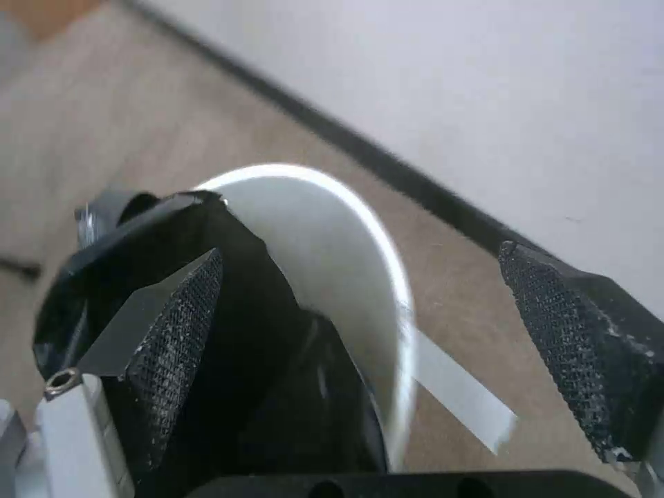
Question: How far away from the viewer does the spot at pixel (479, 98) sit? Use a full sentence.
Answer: Looking through the camera, the spot at pixel (479, 98) is about 42.8 cm away.

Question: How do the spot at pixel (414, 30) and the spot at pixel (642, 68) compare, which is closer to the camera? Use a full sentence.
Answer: In this photo, of the spot at pixel (414, 30) and the spot at pixel (642, 68), the one closer to the camera is the spot at pixel (642, 68).

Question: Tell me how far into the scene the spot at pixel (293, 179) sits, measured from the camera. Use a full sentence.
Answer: The camera is separated from the spot at pixel (293, 179) by 33.3 cm.

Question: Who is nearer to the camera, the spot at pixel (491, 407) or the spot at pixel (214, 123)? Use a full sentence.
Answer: Between the spot at pixel (214, 123) and the spot at pixel (491, 407), the nearer to the camera turns out to be the spot at pixel (491, 407).

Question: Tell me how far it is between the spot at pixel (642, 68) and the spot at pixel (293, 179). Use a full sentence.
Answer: The Euclidean distance from the spot at pixel (642, 68) to the spot at pixel (293, 179) measures 32.8 cm.

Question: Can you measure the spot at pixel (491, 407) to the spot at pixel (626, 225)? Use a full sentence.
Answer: Between the spot at pixel (491, 407) and the spot at pixel (626, 225), the distance is 22.8 cm.

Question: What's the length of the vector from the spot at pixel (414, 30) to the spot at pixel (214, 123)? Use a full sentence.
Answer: The vector from the spot at pixel (414, 30) to the spot at pixel (214, 123) has a length of 54.4 cm.

